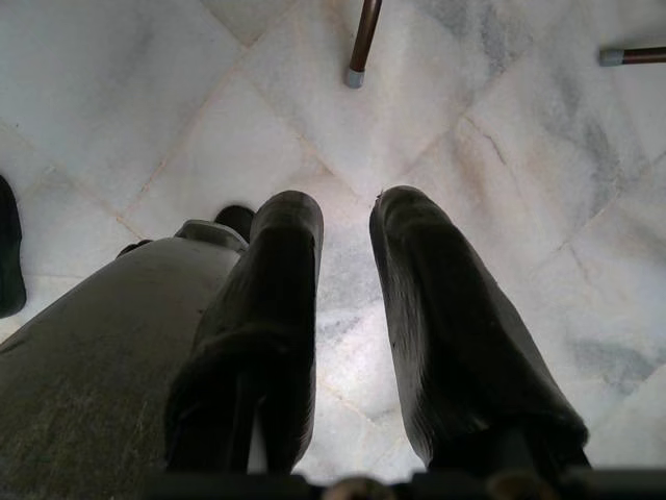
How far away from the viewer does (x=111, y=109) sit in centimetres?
56.7

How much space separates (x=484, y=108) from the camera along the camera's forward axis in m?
0.649

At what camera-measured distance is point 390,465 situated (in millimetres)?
708

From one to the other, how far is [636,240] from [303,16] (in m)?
0.674

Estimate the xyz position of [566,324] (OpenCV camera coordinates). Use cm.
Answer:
(41.8, 14.1, 74.0)

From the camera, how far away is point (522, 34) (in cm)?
64.4

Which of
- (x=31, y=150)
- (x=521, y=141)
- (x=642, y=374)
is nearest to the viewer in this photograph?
(x=31, y=150)

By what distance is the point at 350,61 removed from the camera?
0.591 m

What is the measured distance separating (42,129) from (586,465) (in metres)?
0.681

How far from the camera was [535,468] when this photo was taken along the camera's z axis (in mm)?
65

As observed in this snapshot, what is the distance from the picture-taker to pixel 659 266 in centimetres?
74.8

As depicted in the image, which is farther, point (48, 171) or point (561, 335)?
point (561, 335)

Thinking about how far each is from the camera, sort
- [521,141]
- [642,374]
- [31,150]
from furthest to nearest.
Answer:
[642,374]
[521,141]
[31,150]

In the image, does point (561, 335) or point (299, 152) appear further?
point (561, 335)

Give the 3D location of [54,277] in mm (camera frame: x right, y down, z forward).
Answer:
(-392, 45, 586)

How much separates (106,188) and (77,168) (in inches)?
1.79

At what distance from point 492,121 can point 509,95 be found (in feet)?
0.159

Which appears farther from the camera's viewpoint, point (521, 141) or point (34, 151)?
point (521, 141)

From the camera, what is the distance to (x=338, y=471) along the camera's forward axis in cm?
69.8

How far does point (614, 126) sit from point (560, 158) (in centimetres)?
11.0

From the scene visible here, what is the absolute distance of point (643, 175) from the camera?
711mm

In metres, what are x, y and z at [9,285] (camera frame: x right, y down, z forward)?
(-0.441, 0.055, 0.569)

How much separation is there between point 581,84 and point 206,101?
58.8 cm
